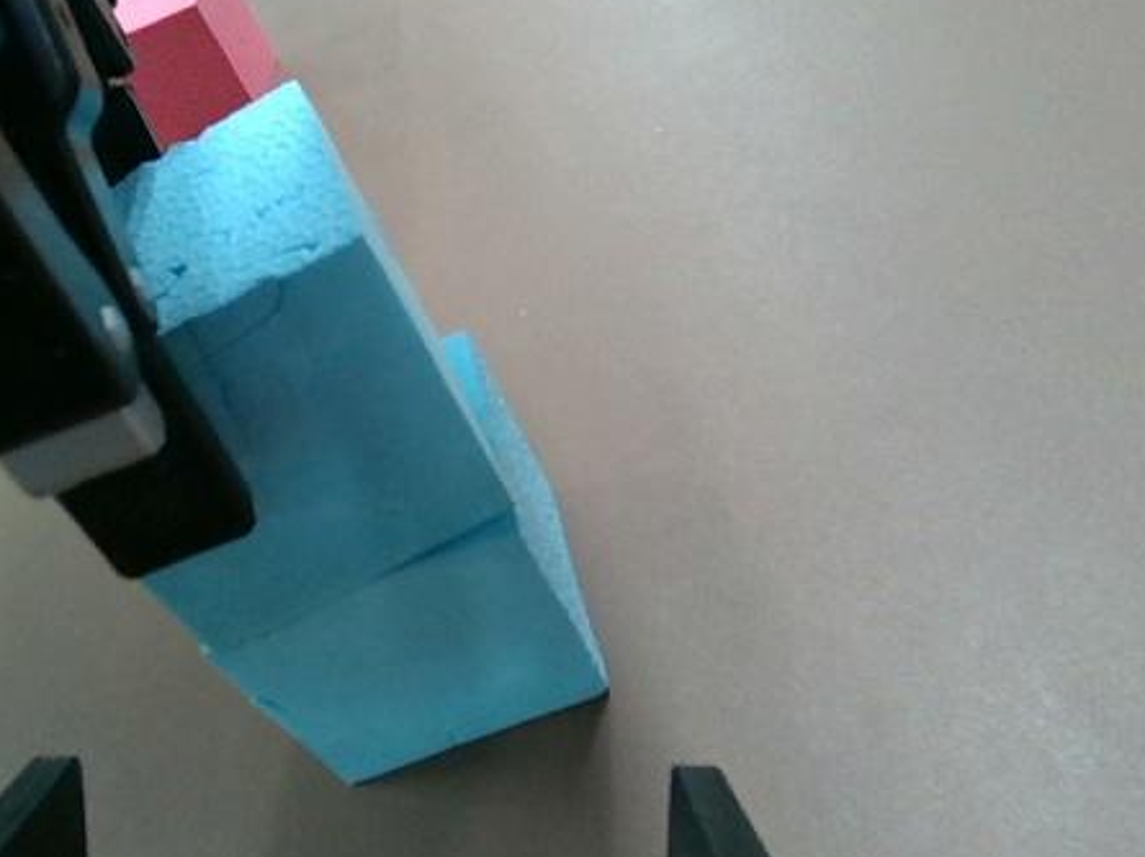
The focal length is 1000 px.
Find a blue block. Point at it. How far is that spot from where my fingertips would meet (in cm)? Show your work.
Where the fingertips would meet: pixel (386, 786), depth ≈ 16.4 cm
Blue block: pixel (304, 348), depth ≈ 13.7 cm
Ahead = object depth − fingertip depth = 13.7 − 16.4 = -2.7 cm
Right of the fingertips ≈ -0.9 cm
Down from the fingertips ≈ -7.0 cm
Total distance = √(ahead² + right² + down²) = √((-2.7)² + (-0.9)² + (-7.0)²) = 7.6 cm
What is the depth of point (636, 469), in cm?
24.6
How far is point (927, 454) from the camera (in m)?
0.22
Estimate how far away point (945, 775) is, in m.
0.18
